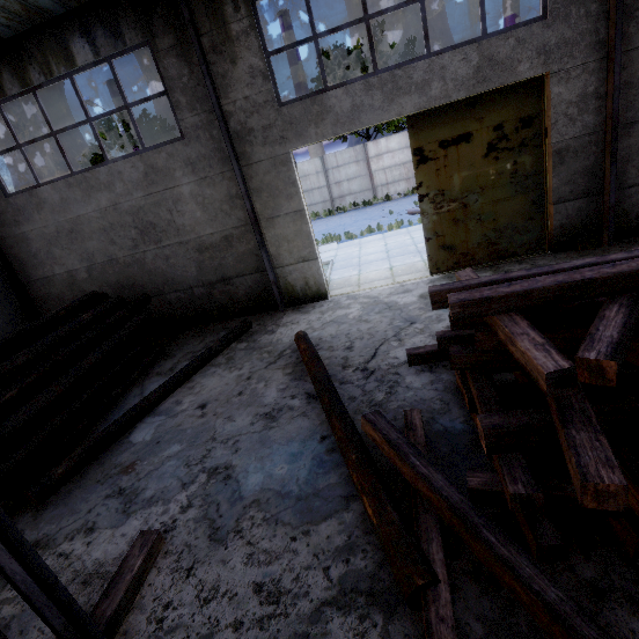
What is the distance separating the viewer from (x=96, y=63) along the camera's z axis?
27.4ft

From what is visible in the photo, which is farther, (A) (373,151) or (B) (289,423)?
(A) (373,151)

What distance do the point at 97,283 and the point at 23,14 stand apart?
20.6 feet

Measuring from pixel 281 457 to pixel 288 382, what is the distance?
187cm

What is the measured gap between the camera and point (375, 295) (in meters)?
9.58

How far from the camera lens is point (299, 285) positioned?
33.2 feet

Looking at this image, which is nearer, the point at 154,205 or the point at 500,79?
the point at 500,79

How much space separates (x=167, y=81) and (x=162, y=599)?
380 inches

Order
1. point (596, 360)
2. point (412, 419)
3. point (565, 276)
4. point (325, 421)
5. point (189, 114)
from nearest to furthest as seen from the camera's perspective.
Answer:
point (596, 360)
point (565, 276)
point (412, 419)
point (325, 421)
point (189, 114)

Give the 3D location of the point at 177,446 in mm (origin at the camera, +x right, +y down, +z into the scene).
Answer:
(-2289, 2031, 5944)

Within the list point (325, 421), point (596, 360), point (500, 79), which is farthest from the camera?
point (500, 79)

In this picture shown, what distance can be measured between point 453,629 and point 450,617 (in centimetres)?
7

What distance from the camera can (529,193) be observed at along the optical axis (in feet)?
28.8

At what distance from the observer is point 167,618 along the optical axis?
140 inches

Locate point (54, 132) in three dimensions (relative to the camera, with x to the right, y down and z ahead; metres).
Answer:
(-6.69, -4.74, 9.12)

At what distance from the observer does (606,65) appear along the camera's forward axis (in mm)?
7439

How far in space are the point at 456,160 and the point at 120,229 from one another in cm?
881

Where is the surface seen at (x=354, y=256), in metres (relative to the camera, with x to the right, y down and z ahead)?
(1.31, -2.40, 13.93)

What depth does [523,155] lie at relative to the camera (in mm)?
8442

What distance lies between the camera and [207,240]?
32.3 feet

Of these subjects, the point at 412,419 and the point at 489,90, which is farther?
the point at 489,90

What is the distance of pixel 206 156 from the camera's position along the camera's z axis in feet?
29.3

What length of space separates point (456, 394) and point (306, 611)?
332 cm
